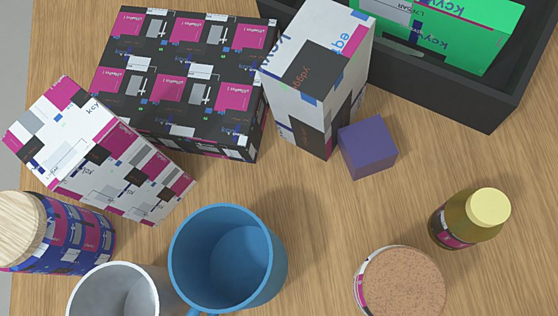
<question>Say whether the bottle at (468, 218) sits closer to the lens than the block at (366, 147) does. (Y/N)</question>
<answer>Y</answer>
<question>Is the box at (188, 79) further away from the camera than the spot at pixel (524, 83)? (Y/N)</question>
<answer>Y</answer>
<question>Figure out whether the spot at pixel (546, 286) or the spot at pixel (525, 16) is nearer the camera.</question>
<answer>The spot at pixel (546, 286)</answer>
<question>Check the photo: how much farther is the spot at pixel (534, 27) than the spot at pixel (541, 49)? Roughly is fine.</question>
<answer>8cm</answer>
